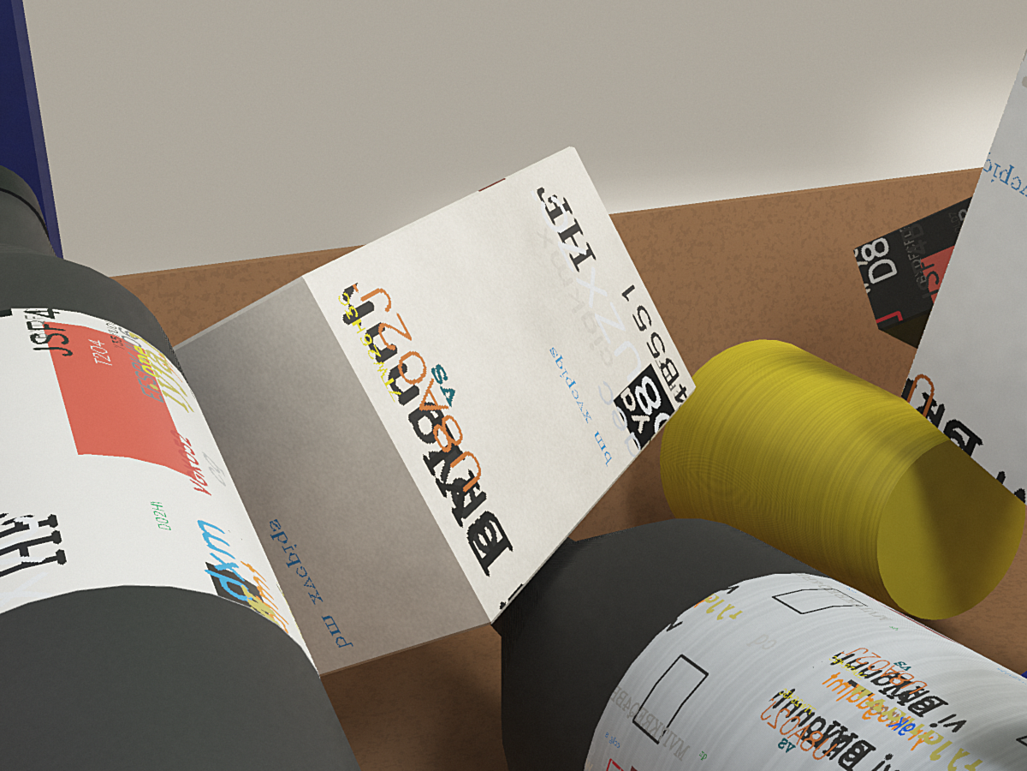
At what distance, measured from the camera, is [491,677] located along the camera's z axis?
14.44 inches

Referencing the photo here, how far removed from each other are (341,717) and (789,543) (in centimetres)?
13.9

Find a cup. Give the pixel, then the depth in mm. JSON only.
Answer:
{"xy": [839, 480], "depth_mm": 355}

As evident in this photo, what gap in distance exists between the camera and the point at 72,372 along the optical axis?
18.7cm

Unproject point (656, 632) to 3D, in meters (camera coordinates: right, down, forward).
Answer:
(0.026, 0.044, 0.227)

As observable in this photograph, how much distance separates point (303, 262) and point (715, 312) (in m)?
0.156

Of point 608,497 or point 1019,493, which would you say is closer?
point 1019,493

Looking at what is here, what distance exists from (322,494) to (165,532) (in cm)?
9.0

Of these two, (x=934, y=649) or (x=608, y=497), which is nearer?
(x=934, y=649)

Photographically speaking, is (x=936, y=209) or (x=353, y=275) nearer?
(x=353, y=275)

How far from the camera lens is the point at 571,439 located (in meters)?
0.287

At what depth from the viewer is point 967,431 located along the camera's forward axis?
311 millimetres

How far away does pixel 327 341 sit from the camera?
0.767 ft

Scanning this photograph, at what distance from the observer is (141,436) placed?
7.00 inches

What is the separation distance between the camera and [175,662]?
0.136 metres

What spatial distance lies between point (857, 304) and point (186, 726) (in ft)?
1.338

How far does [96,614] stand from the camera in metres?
0.139

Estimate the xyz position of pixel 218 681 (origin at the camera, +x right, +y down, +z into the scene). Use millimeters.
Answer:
(-32, 32, 136)
